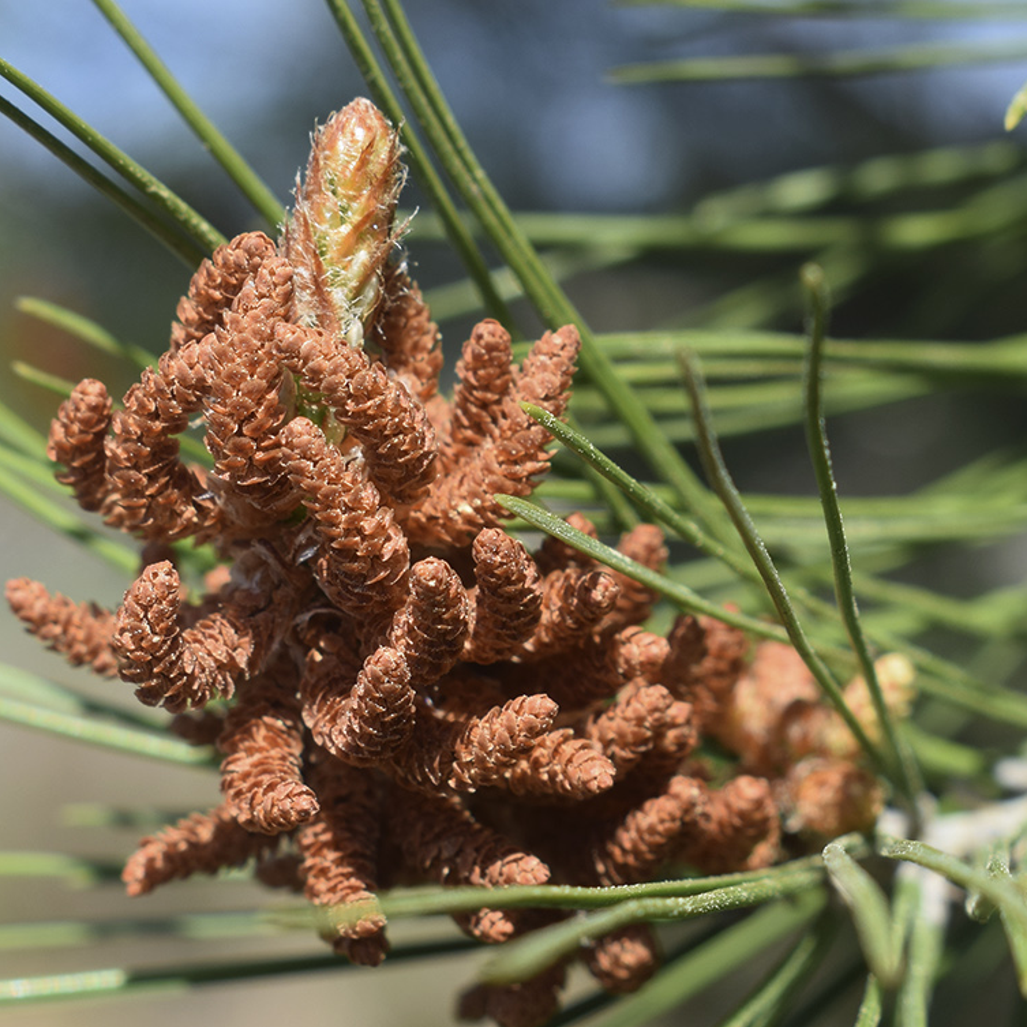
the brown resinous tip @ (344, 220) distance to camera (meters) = 0.10
